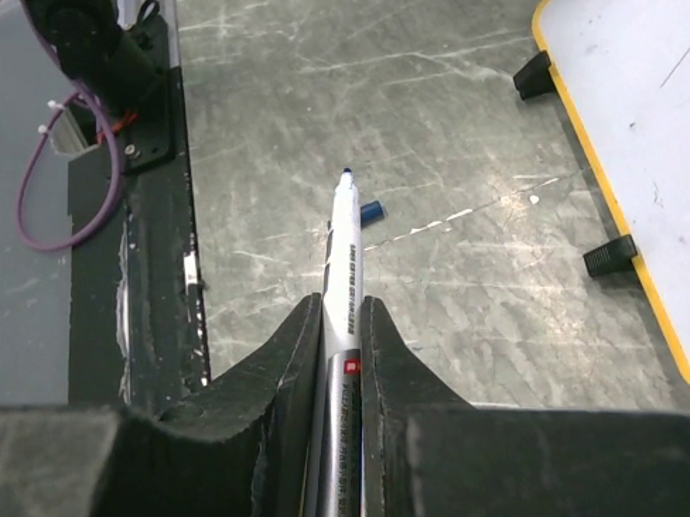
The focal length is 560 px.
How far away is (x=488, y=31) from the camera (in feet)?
1.46

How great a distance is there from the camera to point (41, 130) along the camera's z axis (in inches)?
22.56

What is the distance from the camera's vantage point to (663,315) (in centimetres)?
29.4

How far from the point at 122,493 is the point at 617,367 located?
33.0 cm

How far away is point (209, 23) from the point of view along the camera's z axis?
1.878ft

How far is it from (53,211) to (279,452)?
20.72 inches

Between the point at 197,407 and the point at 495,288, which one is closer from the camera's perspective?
the point at 197,407

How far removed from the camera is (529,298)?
0.35 metres

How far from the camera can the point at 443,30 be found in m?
0.46

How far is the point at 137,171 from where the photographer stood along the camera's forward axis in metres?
0.51

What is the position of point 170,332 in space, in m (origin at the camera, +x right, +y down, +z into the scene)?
(-0.132, 0.056, 0.427)

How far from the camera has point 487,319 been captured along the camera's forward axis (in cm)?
35.2

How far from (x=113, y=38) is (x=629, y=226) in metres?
0.43

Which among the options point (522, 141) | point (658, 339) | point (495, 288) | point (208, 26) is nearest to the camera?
point (658, 339)

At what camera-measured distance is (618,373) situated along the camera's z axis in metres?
0.31

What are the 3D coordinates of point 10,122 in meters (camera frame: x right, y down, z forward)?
(-0.364, -0.149, 0.607)

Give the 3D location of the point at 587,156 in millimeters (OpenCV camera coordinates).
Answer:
(156, -66, 349)

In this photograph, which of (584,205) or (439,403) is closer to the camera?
(439,403)

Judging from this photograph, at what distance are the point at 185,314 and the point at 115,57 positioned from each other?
0.24 meters

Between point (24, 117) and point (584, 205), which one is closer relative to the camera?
point (584, 205)

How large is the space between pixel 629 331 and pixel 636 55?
16.8cm

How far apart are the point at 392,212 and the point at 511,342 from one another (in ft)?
0.42

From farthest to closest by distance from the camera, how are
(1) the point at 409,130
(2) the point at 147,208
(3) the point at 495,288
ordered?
(2) the point at 147,208 > (1) the point at 409,130 > (3) the point at 495,288
